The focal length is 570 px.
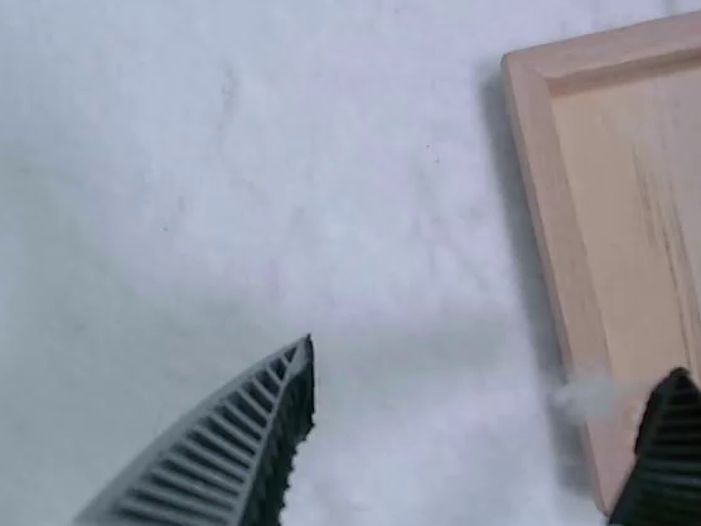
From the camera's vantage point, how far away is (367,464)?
5.84 inches

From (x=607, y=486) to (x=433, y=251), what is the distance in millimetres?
69

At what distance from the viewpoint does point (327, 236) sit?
15.4cm

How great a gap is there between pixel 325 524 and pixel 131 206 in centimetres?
10.1

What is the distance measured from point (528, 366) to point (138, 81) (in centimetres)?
13.3

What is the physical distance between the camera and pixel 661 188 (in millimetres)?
143

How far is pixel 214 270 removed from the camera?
6.17 inches

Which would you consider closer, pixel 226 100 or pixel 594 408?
pixel 594 408

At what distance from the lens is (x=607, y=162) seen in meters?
0.145

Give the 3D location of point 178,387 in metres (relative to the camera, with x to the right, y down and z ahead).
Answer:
(-0.047, 0.034, 0.156)

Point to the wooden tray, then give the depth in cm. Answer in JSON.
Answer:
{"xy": [547, 194], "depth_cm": 14.2}

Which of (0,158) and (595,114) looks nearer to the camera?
(595,114)

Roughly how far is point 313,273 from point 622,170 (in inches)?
3.28

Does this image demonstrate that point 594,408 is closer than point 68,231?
Yes

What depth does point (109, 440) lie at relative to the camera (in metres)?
0.157

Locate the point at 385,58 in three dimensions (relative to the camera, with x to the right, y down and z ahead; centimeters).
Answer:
(0.9, -5.6, 15.5)

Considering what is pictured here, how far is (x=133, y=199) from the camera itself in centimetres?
16.1

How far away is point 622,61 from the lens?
14.2 cm
